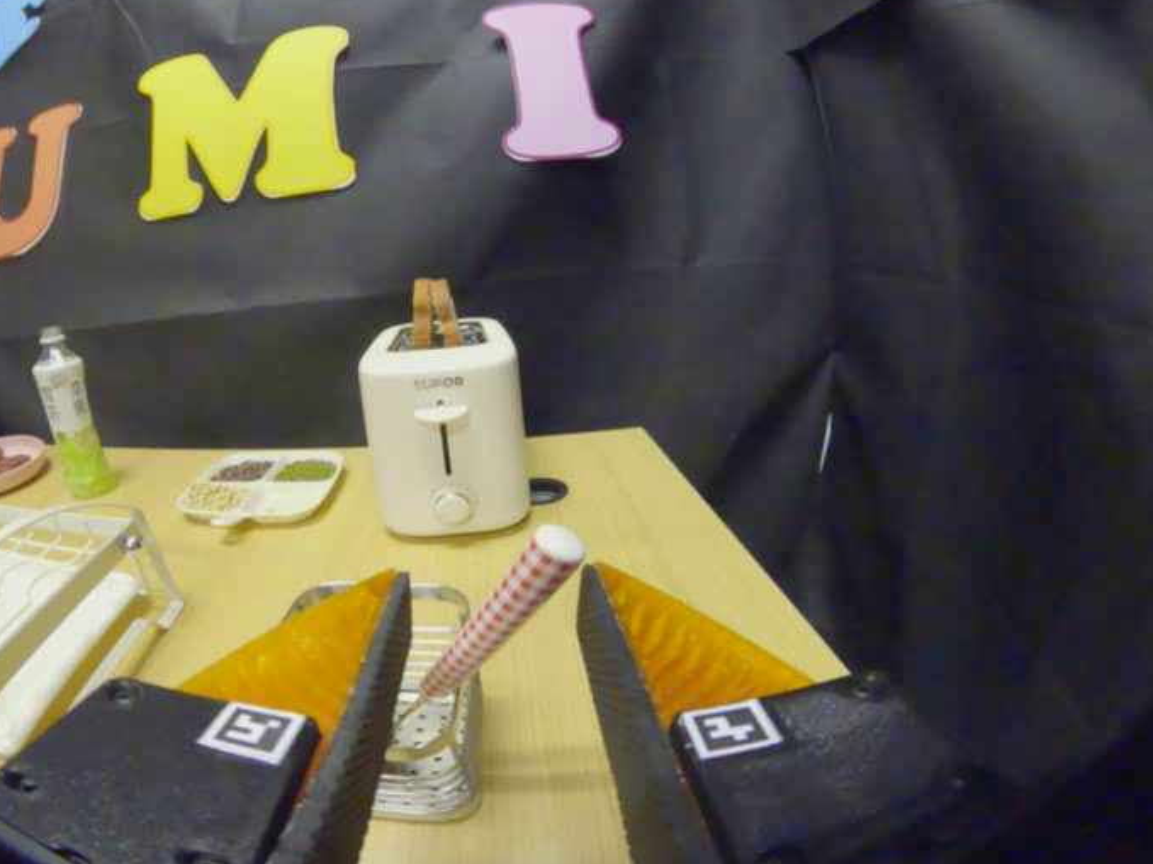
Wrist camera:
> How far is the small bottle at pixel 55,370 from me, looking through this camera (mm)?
Around 448 mm
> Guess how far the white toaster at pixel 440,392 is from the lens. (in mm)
Around 384 mm
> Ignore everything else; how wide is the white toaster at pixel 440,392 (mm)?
Around 117 mm
